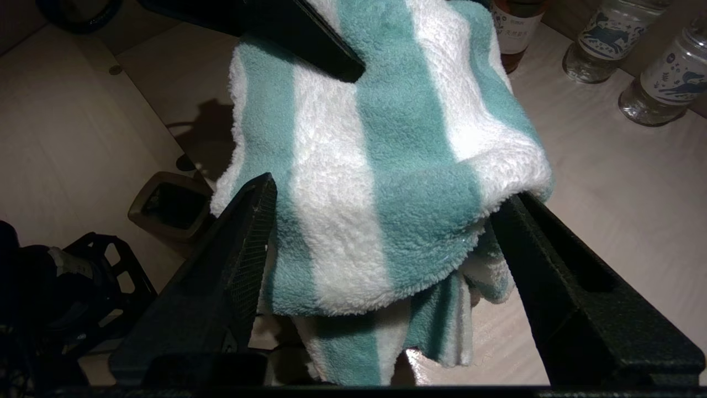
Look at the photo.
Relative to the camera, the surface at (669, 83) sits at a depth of 34.7 centimetres.
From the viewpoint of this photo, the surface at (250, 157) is 12.5 centimetres away.
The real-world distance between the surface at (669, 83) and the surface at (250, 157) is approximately 42.7 centimetres.
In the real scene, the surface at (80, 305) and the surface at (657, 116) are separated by 68.3 centimetres, point to point.
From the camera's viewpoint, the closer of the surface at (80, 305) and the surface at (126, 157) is the surface at (80, 305).
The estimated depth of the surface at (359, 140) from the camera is 11.5 centimetres.
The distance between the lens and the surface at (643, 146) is 38.8 centimetres.
